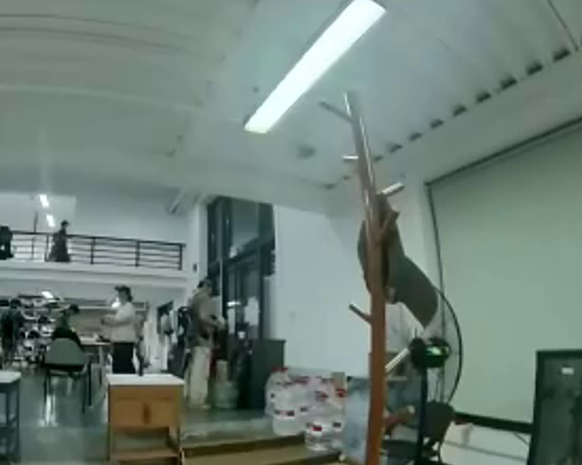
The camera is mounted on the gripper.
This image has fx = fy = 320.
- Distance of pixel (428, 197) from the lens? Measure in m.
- 3.355 m
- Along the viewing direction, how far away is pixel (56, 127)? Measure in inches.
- 89.0 in
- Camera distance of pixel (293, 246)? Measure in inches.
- 186.7 in
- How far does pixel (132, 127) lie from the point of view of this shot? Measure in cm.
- 256.3 cm
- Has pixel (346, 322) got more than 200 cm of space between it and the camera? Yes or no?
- Yes
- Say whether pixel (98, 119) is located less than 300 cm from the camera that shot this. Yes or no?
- Yes
